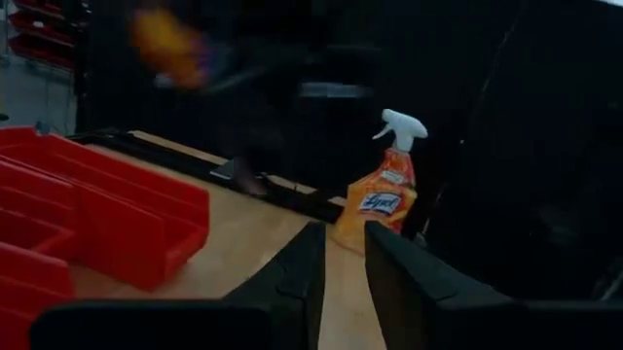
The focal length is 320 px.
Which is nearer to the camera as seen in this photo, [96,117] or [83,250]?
[83,250]

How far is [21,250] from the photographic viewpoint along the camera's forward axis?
0.241 meters

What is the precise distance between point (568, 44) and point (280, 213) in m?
1.216

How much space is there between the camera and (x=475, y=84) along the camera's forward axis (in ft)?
3.891

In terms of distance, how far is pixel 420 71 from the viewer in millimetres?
1198

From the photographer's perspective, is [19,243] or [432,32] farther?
[432,32]

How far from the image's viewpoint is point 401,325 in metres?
0.072

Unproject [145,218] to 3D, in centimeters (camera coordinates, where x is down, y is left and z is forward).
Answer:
(4.2, 17.6, 32.7)

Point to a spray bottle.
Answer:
(384,186)

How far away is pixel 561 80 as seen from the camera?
1.151 metres

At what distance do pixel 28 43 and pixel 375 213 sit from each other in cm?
464.1

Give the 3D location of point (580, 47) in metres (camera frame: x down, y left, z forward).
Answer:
(-0.469, -0.956, 1.118)

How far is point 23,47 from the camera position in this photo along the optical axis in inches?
136.89

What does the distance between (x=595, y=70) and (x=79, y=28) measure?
278.9 cm

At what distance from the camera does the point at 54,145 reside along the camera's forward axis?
1.465 ft

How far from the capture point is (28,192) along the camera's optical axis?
1.107 ft

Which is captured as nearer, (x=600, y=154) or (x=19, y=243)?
(x=19, y=243)

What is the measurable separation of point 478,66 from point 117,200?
1.256 m
